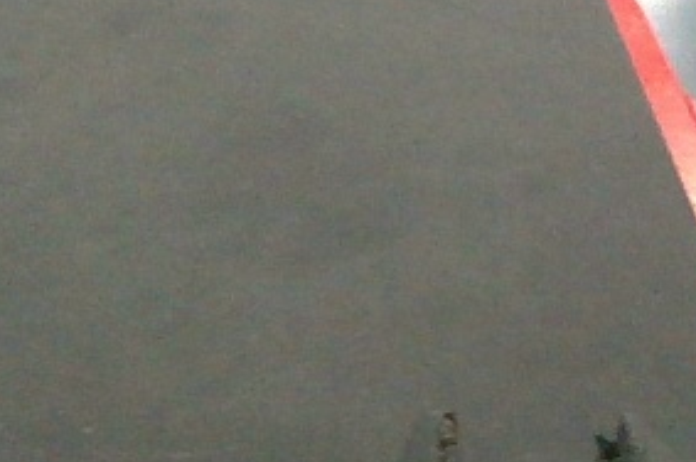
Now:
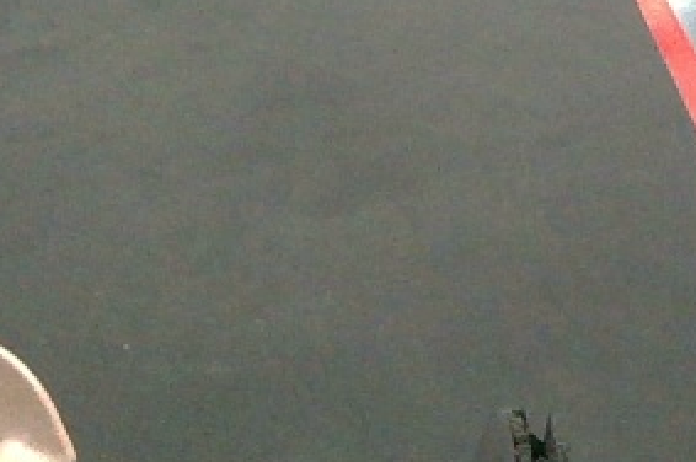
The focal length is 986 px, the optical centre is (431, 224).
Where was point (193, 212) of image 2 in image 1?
[158, 270]
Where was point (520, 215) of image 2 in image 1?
[497, 269]
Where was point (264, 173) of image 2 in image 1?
[233, 224]
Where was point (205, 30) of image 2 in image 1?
[174, 59]
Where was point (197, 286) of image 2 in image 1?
[162, 357]
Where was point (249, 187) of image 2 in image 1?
[217, 241]
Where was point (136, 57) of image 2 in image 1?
[102, 90]
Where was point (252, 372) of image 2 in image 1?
[218, 458]
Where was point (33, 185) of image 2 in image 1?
out of view
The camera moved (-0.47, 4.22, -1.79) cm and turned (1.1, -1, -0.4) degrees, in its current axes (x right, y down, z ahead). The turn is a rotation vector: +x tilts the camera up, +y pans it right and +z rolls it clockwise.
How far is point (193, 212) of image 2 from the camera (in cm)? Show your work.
In image 1: (158, 270)
Lens distortion: small
Corrected for the turn = (158, 270) rotated by (-1.1, 1, 0.4) degrees = (176, 287)
Disparity in y = 287 - 212 = 75 px
Pixels from centre = 287 - 224 = 63 px
Depth = (focal length · move down - pixels from centre · move ahead) / disparity = (986 · 4.22 - 63 · (-1.79)) / 75 = (4160.92 - (-112.77)) / 75 = 4273.69 / 75 = 57.0 cm
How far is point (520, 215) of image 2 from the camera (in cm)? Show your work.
In image 1: (497, 269)
Lens distortion: small
Corrected for the turn = (497, 269) rotated by (-1.1, 1, 0.4) degrees = (514, 289)
Disparity in y = 289 - 215 = 74 px
Pixels from centre = 289 - 224 = 65 px
Depth = (focal length · move down - pixels from centre · move ahead) / disparity = (986 · 4.22 - 65 · (-1.79)) / 74 = (4160.92 - (-116.35)) / 74 = 4277.27 / 74 = 57.8 cm
